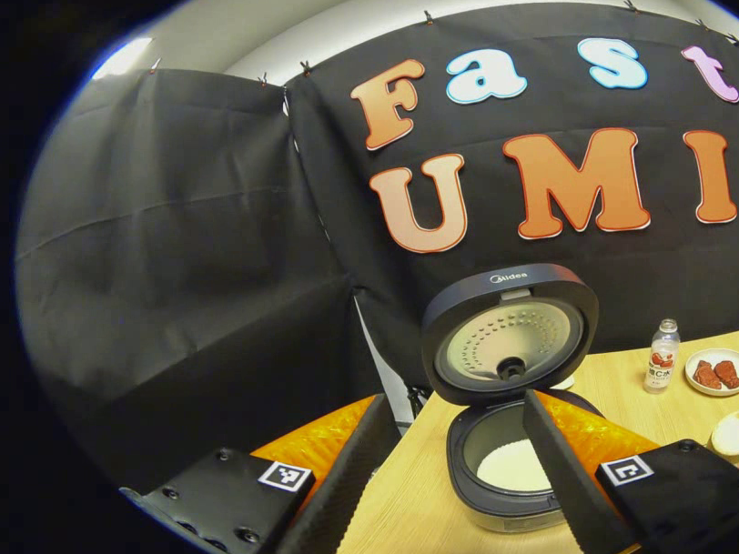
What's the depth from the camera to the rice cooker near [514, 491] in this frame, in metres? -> 0.211 metres.
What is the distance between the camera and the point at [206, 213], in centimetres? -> 71.1 centimetres.
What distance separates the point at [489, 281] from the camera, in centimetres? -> 27.6 centimetres.
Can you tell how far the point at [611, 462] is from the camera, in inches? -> 1.9 inches.
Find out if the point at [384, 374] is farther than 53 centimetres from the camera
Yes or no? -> Yes.
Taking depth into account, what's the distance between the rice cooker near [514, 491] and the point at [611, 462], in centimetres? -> 27.4 centimetres.
